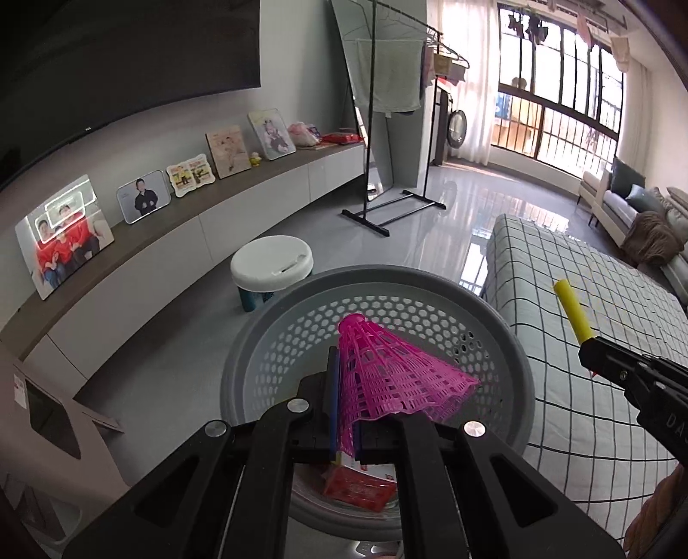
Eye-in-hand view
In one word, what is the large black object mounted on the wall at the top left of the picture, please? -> Television
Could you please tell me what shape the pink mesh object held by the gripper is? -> It is shaped like a cone that flares out at one end.
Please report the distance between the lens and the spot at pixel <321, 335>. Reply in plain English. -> Looks like 31.7 cm.
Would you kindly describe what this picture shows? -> A black gripper holds a pink mesh object over a grey perforated basket in a bright living room, with framed photos on a long cabinet to the left and a checked cloth to the right.
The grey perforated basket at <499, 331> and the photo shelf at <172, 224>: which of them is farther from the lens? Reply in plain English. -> The photo shelf is further.
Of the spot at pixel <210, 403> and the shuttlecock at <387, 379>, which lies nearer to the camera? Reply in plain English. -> The shuttlecock at <387, 379> is closer to the camera.
